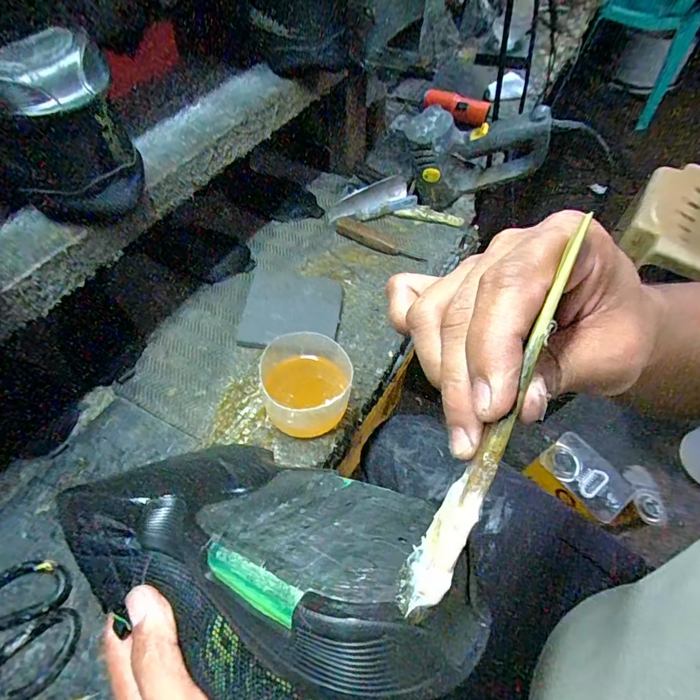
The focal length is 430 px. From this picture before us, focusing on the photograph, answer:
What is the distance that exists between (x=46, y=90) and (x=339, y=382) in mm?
328

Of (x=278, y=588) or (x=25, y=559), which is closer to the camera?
(x=278, y=588)

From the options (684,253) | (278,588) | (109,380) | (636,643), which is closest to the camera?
(278,588)

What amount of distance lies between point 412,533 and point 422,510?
0.02 m

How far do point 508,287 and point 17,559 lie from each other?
499 mm

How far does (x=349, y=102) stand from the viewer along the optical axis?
0.65 metres

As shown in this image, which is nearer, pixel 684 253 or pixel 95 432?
pixel 95 432

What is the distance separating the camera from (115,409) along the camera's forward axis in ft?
1.60

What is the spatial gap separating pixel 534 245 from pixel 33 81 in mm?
315

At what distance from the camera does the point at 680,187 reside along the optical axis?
101.7 cm

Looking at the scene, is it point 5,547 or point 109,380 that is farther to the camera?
point 109,380

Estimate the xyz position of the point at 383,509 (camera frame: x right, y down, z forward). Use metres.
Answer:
(0.015, 0.072, 0.193)

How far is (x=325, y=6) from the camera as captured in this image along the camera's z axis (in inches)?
22.23

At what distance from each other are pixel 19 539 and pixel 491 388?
0.49 meters

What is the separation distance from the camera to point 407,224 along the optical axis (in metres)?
0.66

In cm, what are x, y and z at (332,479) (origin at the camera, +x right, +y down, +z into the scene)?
(-1.0, 7.0, 23.2)

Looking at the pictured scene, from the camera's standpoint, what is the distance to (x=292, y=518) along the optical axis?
194 millimetres

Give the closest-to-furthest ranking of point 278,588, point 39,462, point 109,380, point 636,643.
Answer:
point 278,588, point 636,643, point 39,462, point 109,380

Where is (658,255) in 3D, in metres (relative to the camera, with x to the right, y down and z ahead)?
(0.671, -0.206, 0.929)

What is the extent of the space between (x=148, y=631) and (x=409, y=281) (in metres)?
0.21

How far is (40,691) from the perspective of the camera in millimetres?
345

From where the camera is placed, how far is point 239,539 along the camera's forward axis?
7.14 inches

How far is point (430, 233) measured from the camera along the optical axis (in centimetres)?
63.5
